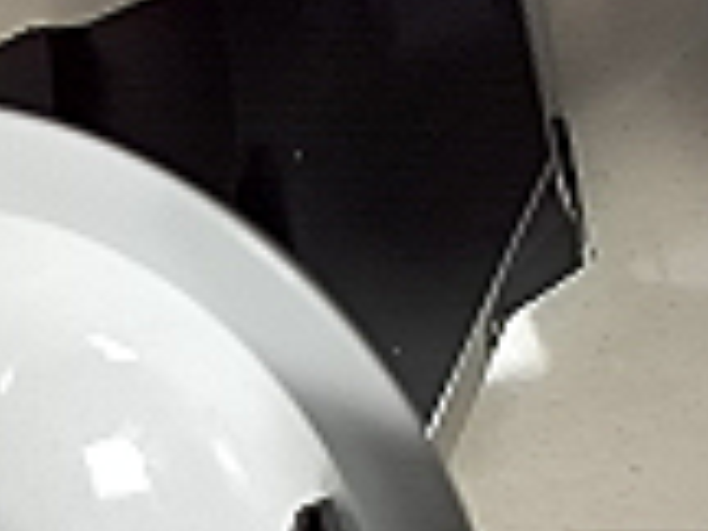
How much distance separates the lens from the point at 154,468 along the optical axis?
0.15 metres

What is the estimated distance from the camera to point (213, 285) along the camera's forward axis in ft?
0.41

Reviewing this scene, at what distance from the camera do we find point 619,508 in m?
0.71

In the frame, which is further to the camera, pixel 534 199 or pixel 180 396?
pixel 534 199

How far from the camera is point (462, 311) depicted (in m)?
0.41

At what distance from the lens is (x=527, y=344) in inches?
28.70

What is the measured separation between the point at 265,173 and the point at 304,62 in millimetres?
90

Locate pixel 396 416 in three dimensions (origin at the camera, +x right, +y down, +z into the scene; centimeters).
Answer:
(0.8, 2.9, 11.7)

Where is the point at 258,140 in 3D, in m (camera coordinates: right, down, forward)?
(-0.075, -0.098, 0.462)

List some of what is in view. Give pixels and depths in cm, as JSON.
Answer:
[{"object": "glossy white bowl", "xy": [16, 383], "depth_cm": 15.1}]

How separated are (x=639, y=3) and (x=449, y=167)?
392mm

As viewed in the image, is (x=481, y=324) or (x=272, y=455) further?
(x=481, y=324)

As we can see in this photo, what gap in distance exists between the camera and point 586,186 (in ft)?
2.27

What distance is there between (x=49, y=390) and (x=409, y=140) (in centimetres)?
32.8

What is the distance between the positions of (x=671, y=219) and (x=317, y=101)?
0.43m

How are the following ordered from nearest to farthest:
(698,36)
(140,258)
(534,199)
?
(140,258)
(534,199)
(698,36)

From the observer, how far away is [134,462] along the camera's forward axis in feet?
0.50

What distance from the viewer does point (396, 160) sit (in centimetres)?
43.2
